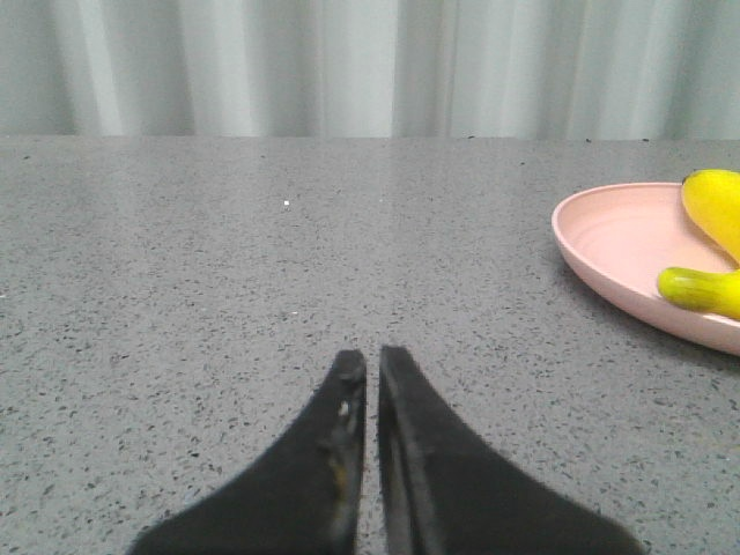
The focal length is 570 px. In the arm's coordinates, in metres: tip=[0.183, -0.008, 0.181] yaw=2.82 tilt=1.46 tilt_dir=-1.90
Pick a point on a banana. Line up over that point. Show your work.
Banana: at (710, 191)
Spot straight below the gripper: below the picture
Error right in the picture: about 0.216 m
Error up in the picture: about 0.246 m
Picture right, in the arm's axes = (cos(yaw), sin(yaw)) = (cos(2.82), sin(2.82)) = (-0.949, 0.316)
Picture up, in the arm's axes = (-sin(yaw), cos(yaw)) = (-0.316, -0.949)
Move = error right * picture right + error up * picture up = 0.216 * (-0.949, 0.316) + 0.246 * (-0.316, -0.949) = (-0.283, -0.165) m
Goal = tip + move = (0.183, -0.008) + (-0.283, -0.165) = (-0.100, -0.173) m
Distance to move = sqrt((-0.283)^2 + (-0.165)^2) = 0.328 m
Lined up before moving (within 0.02 m)? 0.328 >= 0.02, so no
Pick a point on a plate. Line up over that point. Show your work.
Plate: at (622, 231)
Spot straight below the gripper: below the picture
Error right in the picture: about 0.173 m
Error up in the picture: about 0.254 m
Picture right, in the arm's axes = (cos(yaw), sin(yaw)) = (cos(2.82), sin(2.82)) = (-0.949, 0.316)
Picture up, in the arm's axes = (-sin(yaw), cos(yaw)) = (-0.316, -0.949)
Move = error right * picture right + error up * picture up = 0.173 * (-0.949, 0.316) + 0.254 * (-0.316, -0.949) = (-0.244, -0.186) m
Goal = tip + move = (0.183, -0.008) + (-0.244, -0.186) = (-0.061, -0.194) m
Distance to move = sqrt((-0.244)^2 + (-0.186)^2) = 0.307 m
Lined up before moving (within 0.02 m)? 0.307 >= 0.02, so no
